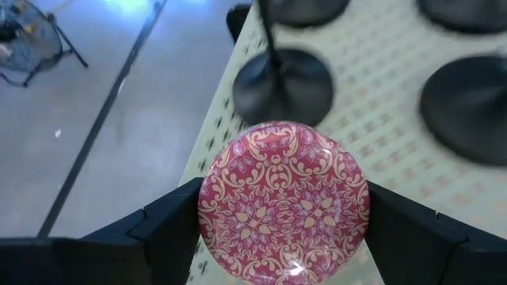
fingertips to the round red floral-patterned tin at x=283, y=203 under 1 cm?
no

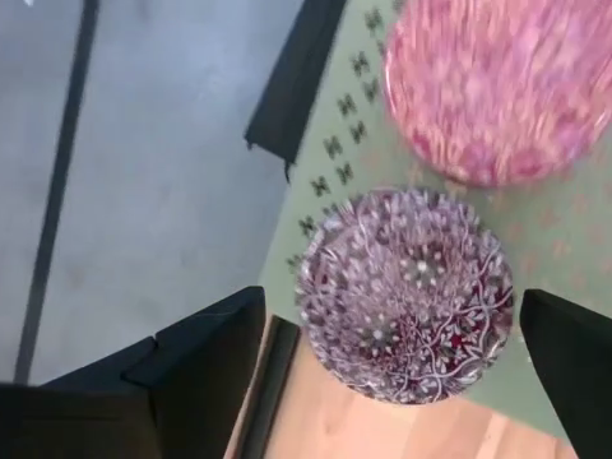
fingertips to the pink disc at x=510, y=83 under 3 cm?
no

